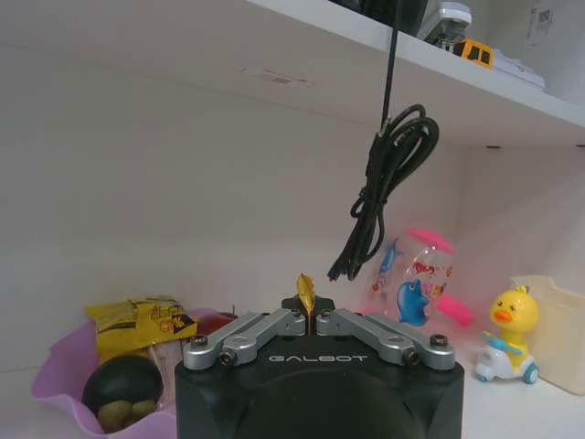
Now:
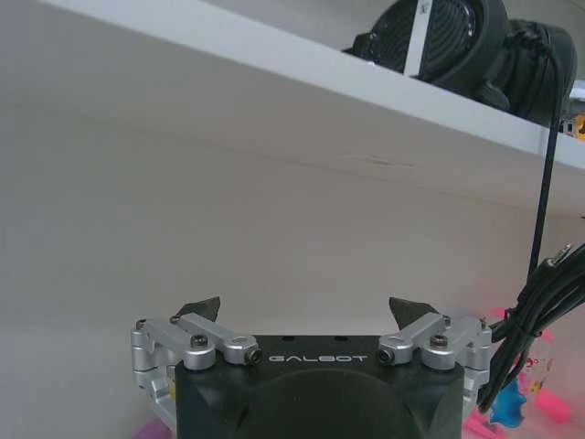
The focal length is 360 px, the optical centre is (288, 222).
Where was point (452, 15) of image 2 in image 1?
out of view
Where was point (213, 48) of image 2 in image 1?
out of view
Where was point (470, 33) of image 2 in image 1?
out of view
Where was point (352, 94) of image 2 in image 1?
out of view
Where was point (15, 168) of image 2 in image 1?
out of view
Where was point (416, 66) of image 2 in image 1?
out of view
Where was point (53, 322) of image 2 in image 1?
out of view
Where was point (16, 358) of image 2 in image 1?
out of view
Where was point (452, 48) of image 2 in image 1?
out of view
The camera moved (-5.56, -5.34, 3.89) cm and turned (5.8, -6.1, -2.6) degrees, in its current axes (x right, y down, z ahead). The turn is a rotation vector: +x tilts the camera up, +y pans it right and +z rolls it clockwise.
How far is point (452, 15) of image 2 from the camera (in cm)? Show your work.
Match in image 1: out of view, so can't triangulate
Estimated depth ≈ 23.8 cm
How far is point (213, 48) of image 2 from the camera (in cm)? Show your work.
Match in image 1: out of view, so can't triangulate
Estimated depth ≈ 14.8 cm
